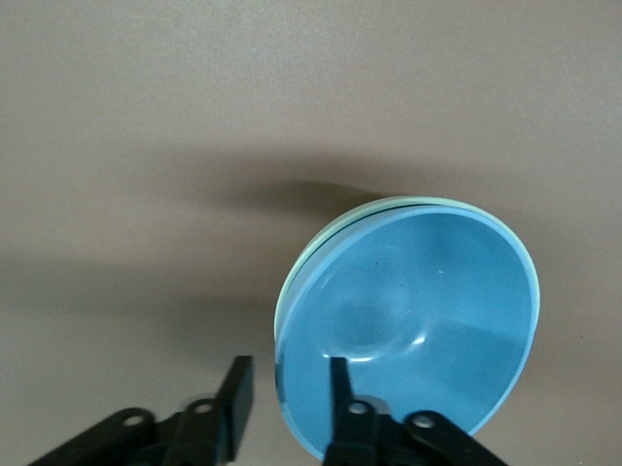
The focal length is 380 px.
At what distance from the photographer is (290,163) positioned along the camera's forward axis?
21.1 cm

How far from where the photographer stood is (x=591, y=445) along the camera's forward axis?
0.303m

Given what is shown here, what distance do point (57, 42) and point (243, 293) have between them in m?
0.163

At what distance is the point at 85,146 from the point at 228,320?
0.130m

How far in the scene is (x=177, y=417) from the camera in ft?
0.394

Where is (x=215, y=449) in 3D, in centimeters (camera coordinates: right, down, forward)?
(-2.4, 5.1, 9.1)

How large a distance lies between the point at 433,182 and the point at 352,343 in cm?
10.9

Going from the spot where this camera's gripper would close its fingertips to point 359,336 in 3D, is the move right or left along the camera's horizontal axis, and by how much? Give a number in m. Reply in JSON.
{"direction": "right", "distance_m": 0.038}

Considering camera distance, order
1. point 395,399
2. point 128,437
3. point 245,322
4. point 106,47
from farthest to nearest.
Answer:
point 245,322
point 395,399
point 106,47
point 128,437

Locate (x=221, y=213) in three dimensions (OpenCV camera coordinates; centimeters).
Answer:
(-5.4, -1.4, 21.8)

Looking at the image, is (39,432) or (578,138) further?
(39,432)

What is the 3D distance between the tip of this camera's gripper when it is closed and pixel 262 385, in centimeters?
10.9

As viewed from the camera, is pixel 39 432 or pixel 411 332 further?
pixel 39 432

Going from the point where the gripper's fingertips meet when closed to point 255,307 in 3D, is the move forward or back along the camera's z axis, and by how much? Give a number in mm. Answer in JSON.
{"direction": "forward", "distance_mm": 76}

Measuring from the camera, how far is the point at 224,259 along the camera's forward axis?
228mm

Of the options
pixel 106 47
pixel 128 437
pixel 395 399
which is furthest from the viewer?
pixel 395 399

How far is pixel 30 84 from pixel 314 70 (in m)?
0.144

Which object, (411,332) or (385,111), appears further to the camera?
(411,332)

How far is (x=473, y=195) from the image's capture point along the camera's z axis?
0.224 metres

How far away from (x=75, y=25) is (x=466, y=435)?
0.236 metres

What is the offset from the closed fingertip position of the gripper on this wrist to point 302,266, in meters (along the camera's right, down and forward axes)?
(0.005, -0.049, 0.009)

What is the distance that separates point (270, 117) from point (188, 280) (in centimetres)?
10.9

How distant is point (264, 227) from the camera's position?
22.3 cm

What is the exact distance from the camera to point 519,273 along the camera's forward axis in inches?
7.15

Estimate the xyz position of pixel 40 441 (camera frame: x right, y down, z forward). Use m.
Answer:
(-0.194, 0.145, 0.266)

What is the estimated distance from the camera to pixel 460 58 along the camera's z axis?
0.649ft

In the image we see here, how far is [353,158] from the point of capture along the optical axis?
8.36 inches
